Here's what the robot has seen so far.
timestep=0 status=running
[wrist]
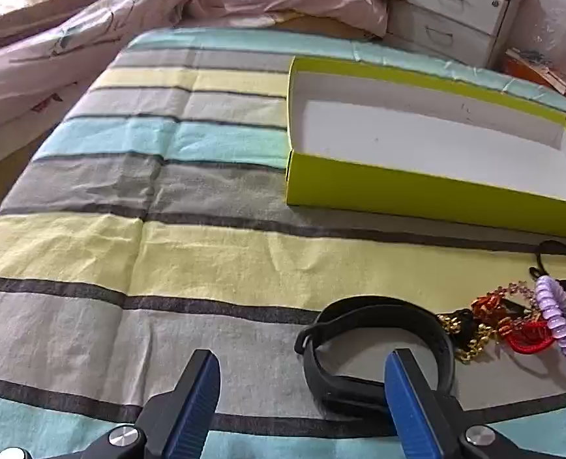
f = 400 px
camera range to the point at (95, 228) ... 0.19 metres
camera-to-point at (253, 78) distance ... 0.34 metres
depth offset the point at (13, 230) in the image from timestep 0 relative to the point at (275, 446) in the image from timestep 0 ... 0.05 metres
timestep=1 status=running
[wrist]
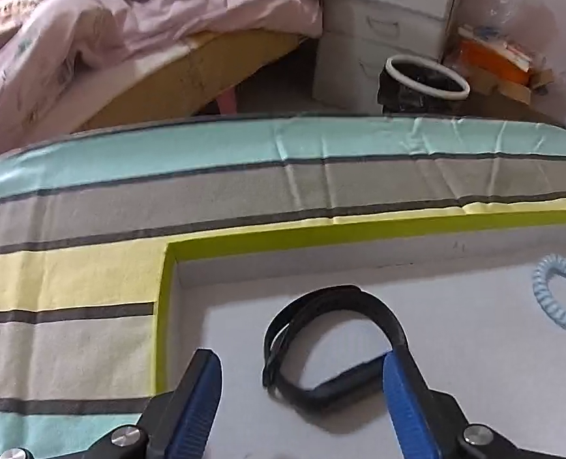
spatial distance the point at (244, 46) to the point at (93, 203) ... 0.80 metres
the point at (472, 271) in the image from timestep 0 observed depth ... 0.20 metres
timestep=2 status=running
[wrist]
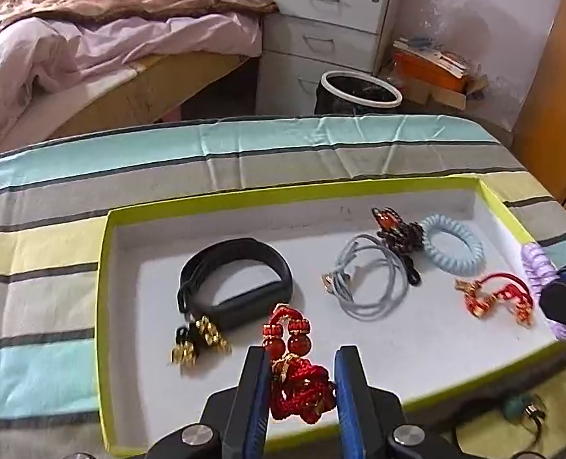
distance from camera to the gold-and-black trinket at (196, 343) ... 0.19 metres
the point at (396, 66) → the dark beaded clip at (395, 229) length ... 1.21 metres
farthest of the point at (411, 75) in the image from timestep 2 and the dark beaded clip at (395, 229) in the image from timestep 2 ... the point at (411, 75) in the image from timestep 2
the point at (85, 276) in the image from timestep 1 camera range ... 0.20 metres
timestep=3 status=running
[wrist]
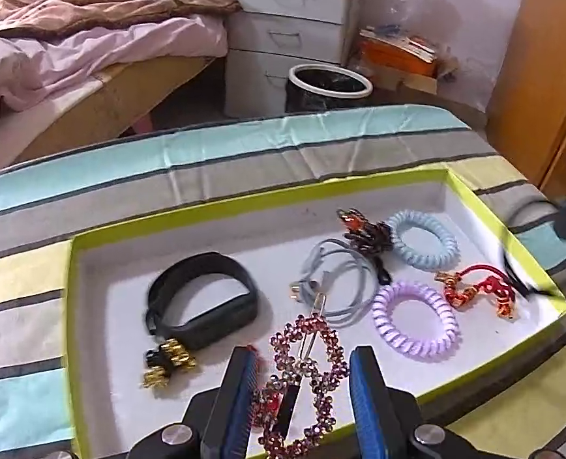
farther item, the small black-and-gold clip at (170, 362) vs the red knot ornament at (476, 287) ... the red knot ornament
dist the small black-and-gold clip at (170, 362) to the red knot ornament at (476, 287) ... 0.19 metres
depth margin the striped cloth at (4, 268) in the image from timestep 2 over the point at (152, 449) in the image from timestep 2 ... 0.15 metres
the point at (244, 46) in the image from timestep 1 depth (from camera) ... 0.92 metres
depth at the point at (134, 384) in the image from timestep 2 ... 0.18 metres
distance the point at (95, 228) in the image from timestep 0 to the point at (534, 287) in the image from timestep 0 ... 0.24 metres
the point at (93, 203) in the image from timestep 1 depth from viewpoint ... 0.24 metres
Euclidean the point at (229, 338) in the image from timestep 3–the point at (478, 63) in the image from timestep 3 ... 1.65 metres
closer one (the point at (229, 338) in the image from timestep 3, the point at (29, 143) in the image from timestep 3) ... the point at (229, 338) in the image from timestep 3
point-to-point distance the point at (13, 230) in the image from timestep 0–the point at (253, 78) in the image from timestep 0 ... 0.24 metres
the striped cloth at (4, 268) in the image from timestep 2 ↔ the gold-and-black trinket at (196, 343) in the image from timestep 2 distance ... 0.15 metres
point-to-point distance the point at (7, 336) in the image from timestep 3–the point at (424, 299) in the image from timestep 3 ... 0.26 metres
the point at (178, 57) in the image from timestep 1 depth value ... 0.74 metres
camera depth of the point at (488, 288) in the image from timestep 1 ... 0.20 metres
